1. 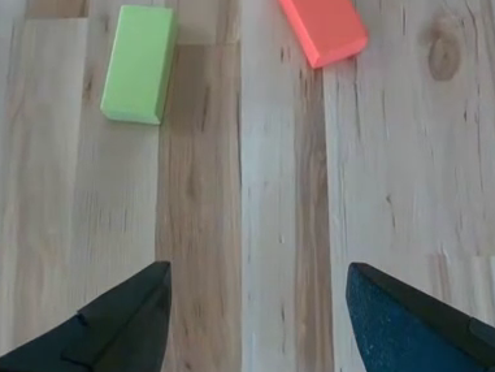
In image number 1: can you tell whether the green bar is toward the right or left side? left
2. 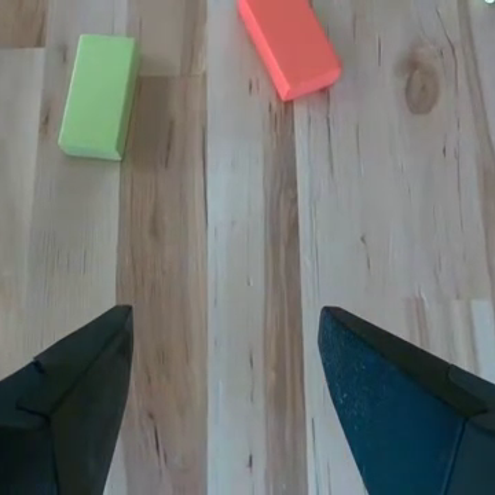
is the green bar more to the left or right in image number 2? left
